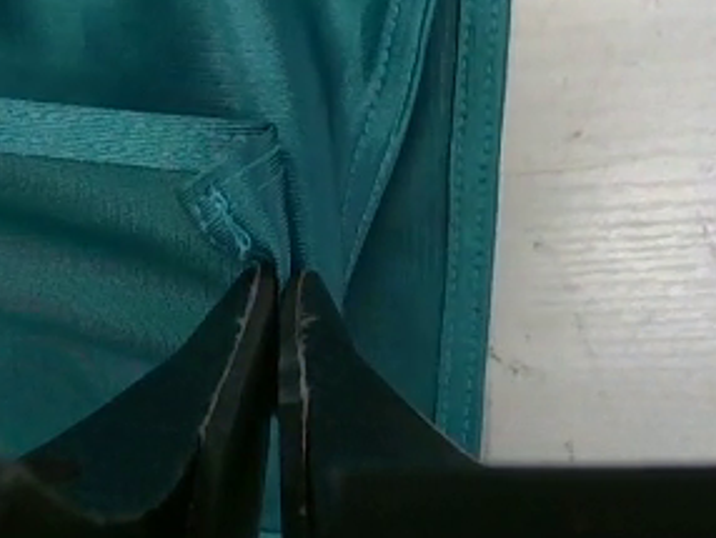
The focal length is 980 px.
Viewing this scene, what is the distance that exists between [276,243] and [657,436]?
8.6 centimetres

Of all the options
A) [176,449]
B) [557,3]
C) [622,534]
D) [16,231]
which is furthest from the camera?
[16,231]

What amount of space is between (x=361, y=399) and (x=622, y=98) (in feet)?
0.35

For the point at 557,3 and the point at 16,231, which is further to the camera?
the point at 16,231

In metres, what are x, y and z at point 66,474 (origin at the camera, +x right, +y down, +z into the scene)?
(-0.022, 0.015, 0.073)

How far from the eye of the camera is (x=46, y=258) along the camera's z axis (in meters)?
0.21

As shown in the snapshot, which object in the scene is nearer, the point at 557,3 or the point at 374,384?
the point at 374,384

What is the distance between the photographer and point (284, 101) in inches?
7.07

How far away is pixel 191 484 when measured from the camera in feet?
0.24

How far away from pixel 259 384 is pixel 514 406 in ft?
0.36

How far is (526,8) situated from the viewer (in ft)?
0.59

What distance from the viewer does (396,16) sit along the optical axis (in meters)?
0.17

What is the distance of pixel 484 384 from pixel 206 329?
0.10 meters

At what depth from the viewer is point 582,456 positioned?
0.663 ft

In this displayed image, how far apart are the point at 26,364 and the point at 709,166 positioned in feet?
0.49

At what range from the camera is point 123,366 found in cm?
21.1

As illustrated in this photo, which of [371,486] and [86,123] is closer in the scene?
[371,486]

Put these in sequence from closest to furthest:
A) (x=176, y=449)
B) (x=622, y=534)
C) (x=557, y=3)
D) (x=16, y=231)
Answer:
1. (x=622, y=534)
2. (x=176, y=449)
3. (x=557, y=3)
4. (x=16, y=231)

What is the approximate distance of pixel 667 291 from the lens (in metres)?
0.19

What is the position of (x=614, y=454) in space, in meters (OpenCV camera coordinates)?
(0.051, 0.037, 0.201)

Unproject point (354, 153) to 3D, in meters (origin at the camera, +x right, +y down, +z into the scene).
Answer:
(-0.001, -0.022, 0.183)

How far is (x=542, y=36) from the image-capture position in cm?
18.0

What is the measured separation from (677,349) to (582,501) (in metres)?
0.17
